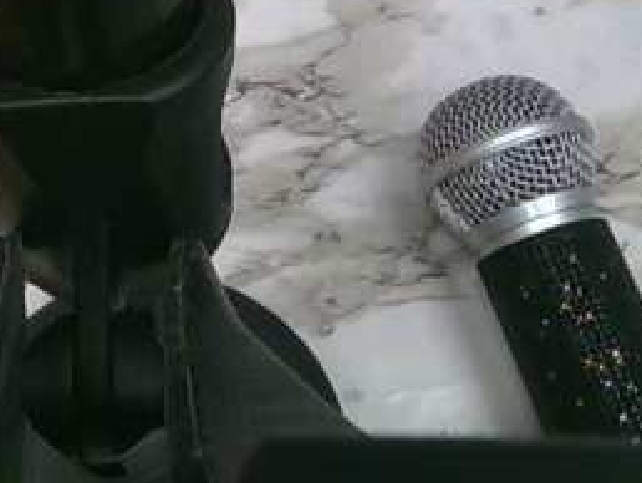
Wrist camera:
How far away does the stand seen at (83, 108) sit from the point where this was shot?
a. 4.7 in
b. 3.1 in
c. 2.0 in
a.
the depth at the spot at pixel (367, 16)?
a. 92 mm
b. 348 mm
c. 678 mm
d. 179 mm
b.
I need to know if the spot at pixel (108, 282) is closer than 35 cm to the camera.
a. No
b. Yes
b.
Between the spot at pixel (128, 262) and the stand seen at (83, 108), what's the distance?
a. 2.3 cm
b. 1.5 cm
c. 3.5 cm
c.
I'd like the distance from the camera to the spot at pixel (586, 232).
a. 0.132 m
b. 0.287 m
b.
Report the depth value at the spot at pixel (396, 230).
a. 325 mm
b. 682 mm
a.
